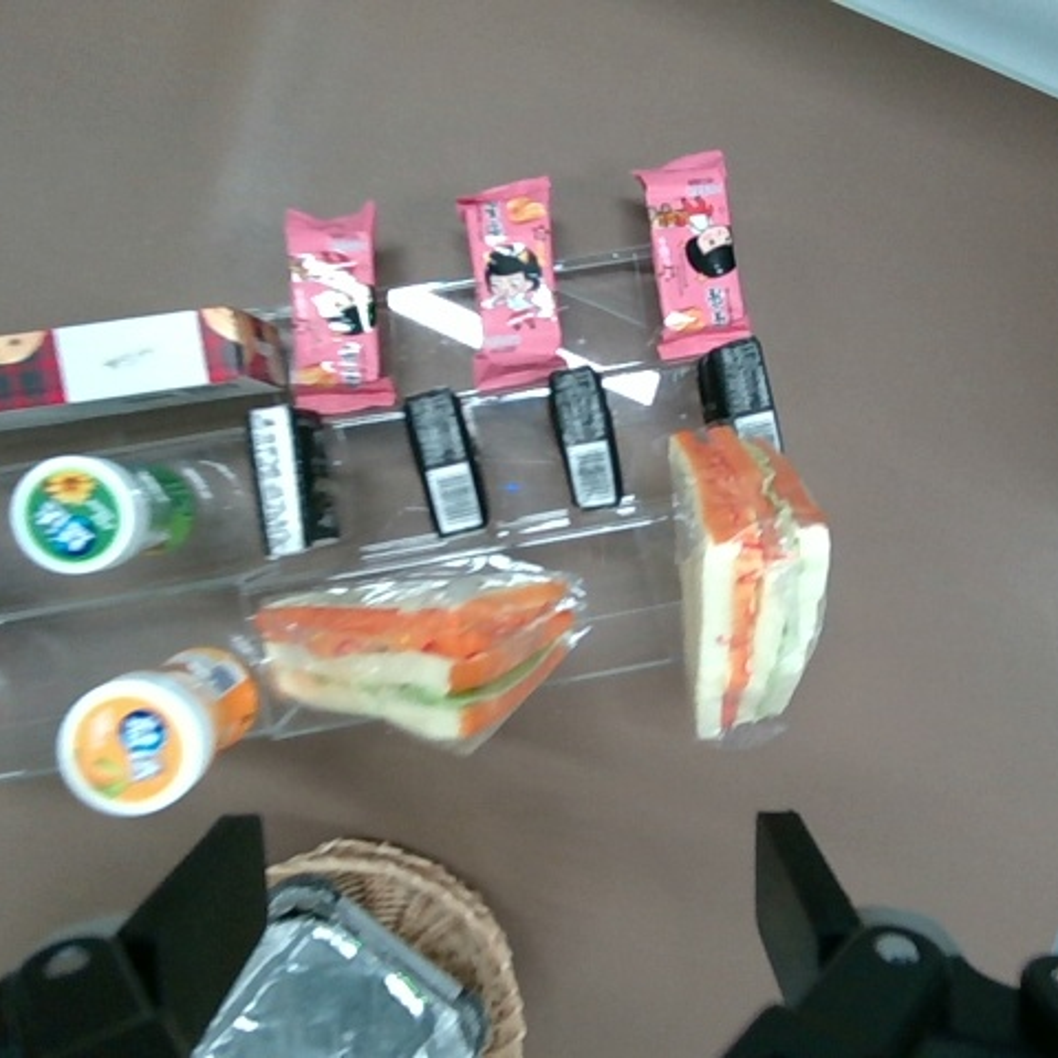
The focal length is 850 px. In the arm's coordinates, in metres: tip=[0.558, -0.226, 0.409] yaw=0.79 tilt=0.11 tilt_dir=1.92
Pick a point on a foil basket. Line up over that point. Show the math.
Foil basket: pixel (353, 970)
Going straight down, the gripper lands at: (530, 641)
Offset right in the image ~ -0.116 m
Offset up in the image ~ -0.226 m
Image right, in the arm's axes = (cos(yaw), sin(yaw)) = (cos(0.79), sin(0.79)) = (0.704, 0.710)
Image up, in the arm's axes = (-sin(yaw), cos(yaw)) = (-0.710, 0.704)
Move = offset right * image right + offset up * image up = -0.116 * (0.704, 0.710) + (-0.226) * (-0.710, 0.704) = (0.079, -0.241) m
Target = tip + move = (0.558, -0.226) + (0.079, -0.241) = (0.637, -0.467) m
Distance to move = sqrt(0.079**2 + (-0.241)**2) = 0.254 m
Already lined up (within 0.02 m)? 0.254 >= 0.02, so no
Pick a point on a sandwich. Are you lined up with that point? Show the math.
Sandwich: pixel (743, 578)
Going straight down, the gripper lands at: (530, 641)
Offset right in the image ~ 0.084 m
Offset up in the image ~ 0.028 m
Image right, in the arm's axes = (cos(yaw), sin(yaw)) = (cos(0.79), sin(0.79)) = (0.704, 0.710)
Image up, in the arm's axes = (-sin(yaw), cos(yaw)) = (-0.710, 0.704)
Move = offset right * image right + offset up * image up = 0.084 * (0.704, 0.710) + 0.028 * (-0.710, 0.704) = (0.039, 0.079) m
Target = tip + move = (0.558, -0.226) + (0.039, 0.079) = (0.597, -0.147) m
Distance to move = sqrt(0.039**2 + 0.079**2) = 0.088 m
Lined up (within 0.02 m)? 0.088 >= 0.02, so no
